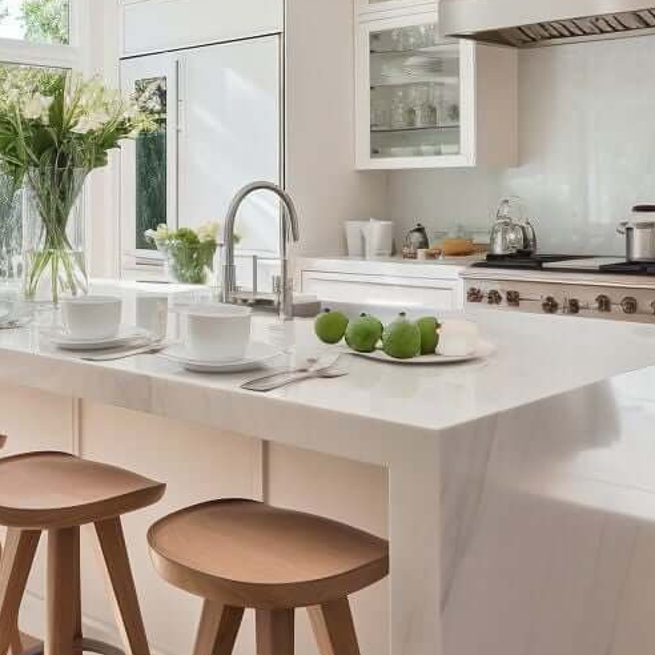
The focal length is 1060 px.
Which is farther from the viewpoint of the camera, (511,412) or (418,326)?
(418,326)

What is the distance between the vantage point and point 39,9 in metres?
5.89

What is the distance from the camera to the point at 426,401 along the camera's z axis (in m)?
1.61

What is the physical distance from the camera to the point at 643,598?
6.41 feet

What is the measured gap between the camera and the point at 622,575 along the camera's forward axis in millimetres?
1885

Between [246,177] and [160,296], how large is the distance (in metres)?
2.34

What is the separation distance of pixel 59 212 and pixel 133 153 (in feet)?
11.0

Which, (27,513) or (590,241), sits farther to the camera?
(590,241)

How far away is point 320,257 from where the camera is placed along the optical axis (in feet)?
16.8

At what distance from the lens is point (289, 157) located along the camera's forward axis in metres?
5.00

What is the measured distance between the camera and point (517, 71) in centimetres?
502

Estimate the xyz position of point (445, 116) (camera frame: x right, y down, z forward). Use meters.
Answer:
(0.53, -0.96, 4.91)

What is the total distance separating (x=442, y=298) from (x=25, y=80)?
2556 millimetres

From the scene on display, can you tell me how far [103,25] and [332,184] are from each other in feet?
6.11

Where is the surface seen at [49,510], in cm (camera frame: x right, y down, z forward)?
(-49, 32, 183)

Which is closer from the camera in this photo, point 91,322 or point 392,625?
point 392,625

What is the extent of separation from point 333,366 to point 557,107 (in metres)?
3.38

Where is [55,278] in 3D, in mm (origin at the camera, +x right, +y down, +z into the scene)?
(-663, -118, 2532)

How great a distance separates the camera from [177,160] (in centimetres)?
551

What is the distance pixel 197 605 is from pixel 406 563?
101cm

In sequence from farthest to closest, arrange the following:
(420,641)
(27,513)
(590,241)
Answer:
(590,241) → (27,513) → (420,641)

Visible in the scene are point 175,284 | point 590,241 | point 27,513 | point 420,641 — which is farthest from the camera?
point 590,241

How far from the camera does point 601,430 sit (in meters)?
1.80
